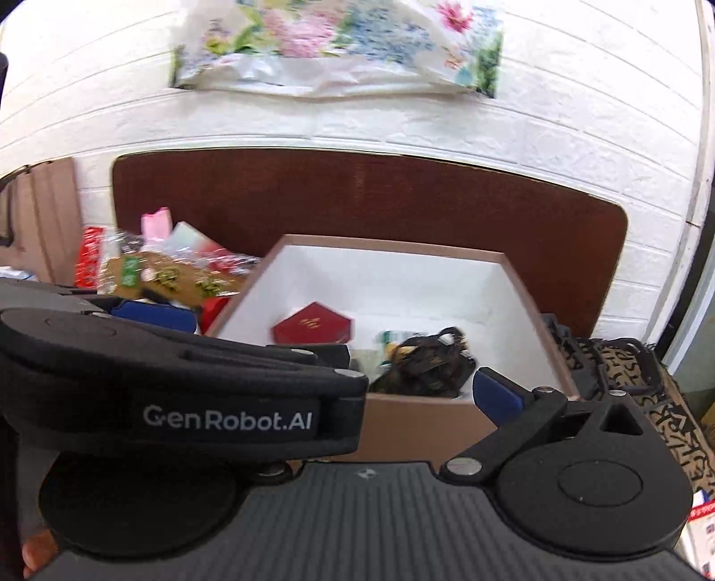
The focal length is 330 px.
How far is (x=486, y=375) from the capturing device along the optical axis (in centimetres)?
12.5

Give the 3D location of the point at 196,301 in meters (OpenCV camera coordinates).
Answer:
(-0.222, 0.015, 0.398)

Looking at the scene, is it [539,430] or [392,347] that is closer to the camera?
[539,430]

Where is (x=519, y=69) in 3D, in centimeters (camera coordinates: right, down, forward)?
(21.1, -30.5, 35.2)

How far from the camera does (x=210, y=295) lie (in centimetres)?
40.6

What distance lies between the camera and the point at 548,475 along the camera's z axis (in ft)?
0.16

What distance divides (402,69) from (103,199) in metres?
0.57

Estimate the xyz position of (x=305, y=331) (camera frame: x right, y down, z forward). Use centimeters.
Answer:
(-7.4, 5.2, 40.2)

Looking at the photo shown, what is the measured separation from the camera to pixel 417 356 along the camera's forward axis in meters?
0.35

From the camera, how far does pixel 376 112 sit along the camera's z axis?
40.2cm

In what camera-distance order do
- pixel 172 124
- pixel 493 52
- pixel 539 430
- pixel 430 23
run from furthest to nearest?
1. pixel 172 124
2. pixel 493 52
3. pixel 430 23
4. pixel 539 430

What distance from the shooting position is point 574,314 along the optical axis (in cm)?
45.9

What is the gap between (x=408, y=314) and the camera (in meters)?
0.48

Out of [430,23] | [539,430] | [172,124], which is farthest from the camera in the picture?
[172,124]

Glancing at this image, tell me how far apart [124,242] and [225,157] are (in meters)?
0.18

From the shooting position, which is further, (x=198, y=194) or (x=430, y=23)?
(x=198, y=194)

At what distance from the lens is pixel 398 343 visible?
0.40m

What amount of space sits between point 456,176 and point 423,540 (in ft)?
1.37

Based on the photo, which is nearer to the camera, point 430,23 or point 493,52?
point 430,23

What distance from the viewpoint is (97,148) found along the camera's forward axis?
42.5cm

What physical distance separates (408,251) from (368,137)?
16.4 cm

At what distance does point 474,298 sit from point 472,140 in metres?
0.22
